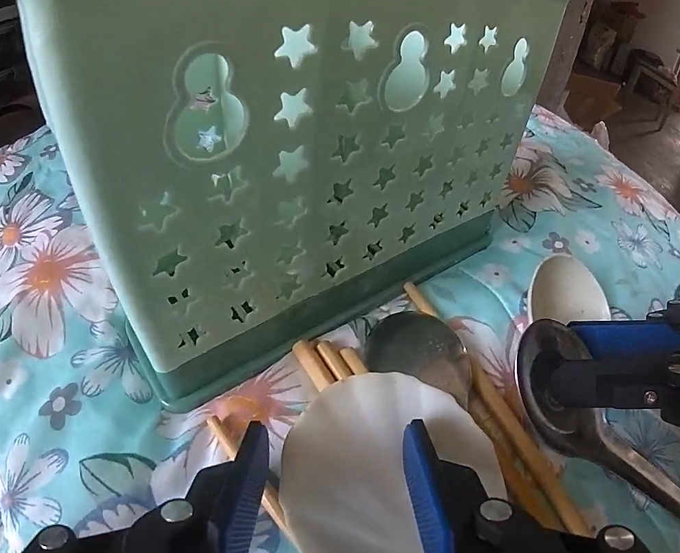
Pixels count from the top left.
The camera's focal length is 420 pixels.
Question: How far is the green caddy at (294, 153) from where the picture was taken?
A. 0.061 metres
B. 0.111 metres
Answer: B

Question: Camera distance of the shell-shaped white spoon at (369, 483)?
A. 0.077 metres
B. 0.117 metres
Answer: B

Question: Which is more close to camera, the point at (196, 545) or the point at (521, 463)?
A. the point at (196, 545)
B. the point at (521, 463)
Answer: A

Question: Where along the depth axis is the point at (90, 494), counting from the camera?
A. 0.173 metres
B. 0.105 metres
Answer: B

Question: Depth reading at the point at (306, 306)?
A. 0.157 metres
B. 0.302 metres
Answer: A

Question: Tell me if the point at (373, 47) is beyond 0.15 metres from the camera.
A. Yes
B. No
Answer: B

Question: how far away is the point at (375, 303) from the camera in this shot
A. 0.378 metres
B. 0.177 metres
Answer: B

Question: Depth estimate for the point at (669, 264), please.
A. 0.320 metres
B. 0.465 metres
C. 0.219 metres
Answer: C

